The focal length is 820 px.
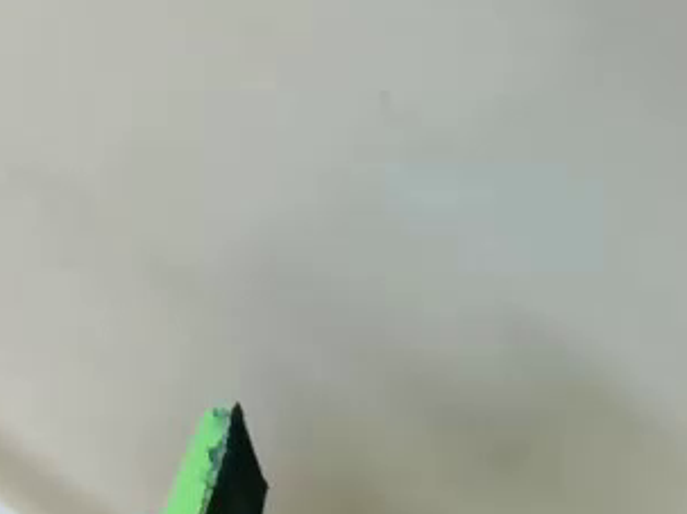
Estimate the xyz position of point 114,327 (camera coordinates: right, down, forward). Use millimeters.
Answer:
(-70, 22, 246)

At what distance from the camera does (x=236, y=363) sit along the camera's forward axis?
245mm

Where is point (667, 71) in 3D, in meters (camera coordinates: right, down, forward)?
(0.105, -0.061, 0.250)

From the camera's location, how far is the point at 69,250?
9.73 inches

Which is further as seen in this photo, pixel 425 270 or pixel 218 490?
pixel 425 270

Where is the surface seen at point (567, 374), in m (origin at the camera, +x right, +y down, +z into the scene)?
(0.068, 0.037, 0.245)

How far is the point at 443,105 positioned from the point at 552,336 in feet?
0.258

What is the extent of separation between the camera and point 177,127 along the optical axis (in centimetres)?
24.9

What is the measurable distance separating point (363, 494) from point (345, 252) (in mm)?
73

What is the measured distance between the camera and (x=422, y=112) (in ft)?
0.818

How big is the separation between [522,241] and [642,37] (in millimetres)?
80

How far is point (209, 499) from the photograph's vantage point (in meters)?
0.117

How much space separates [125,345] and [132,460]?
35 mm

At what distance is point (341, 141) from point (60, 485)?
0.139 meters

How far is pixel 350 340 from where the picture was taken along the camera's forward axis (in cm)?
24.5

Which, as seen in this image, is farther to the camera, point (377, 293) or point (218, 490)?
point (377, 293)

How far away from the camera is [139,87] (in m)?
0.250

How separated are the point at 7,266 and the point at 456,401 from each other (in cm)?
14.5

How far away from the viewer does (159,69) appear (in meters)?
0.250

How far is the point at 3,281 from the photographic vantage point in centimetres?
24.6
